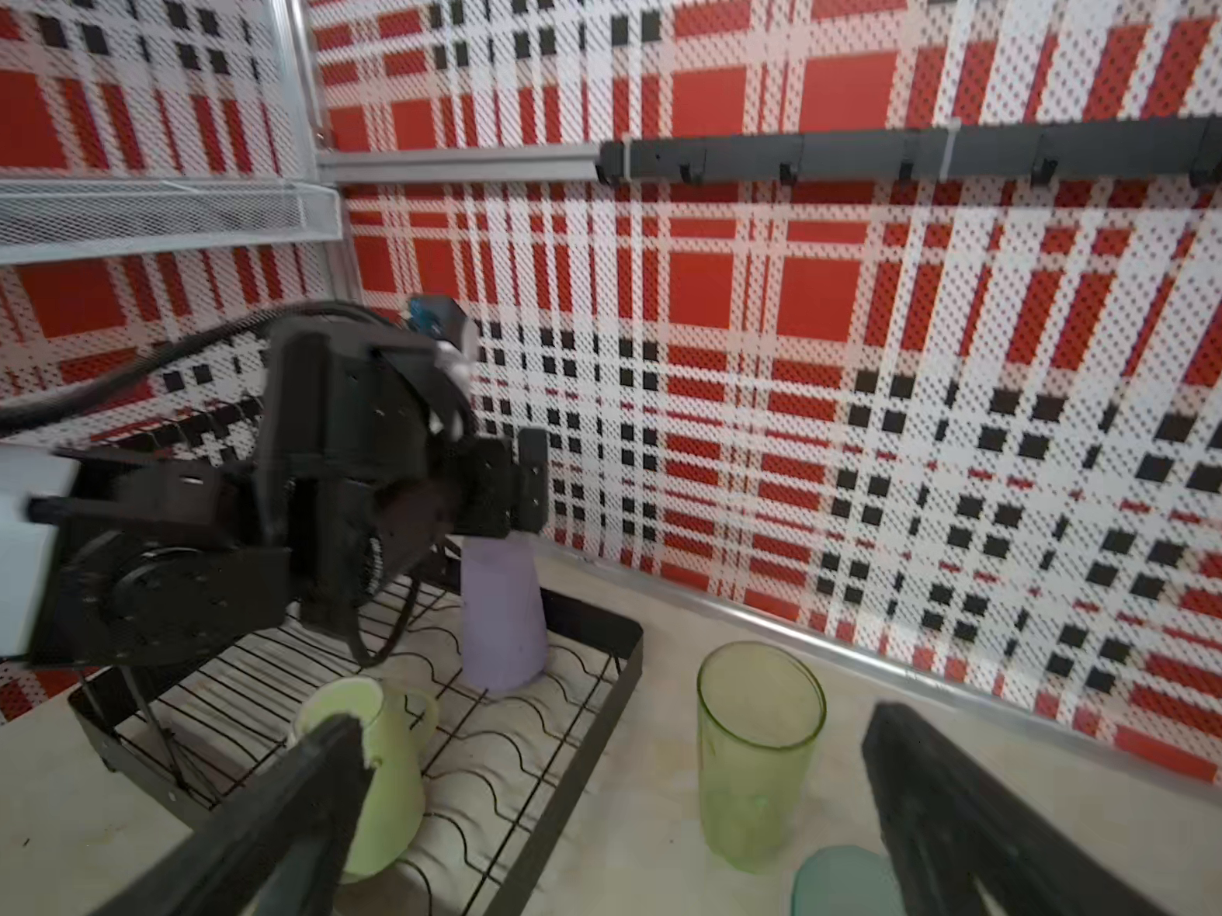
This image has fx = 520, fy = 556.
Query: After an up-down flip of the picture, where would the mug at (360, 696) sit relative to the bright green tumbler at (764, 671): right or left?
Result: left
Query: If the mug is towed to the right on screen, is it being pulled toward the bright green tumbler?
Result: yes
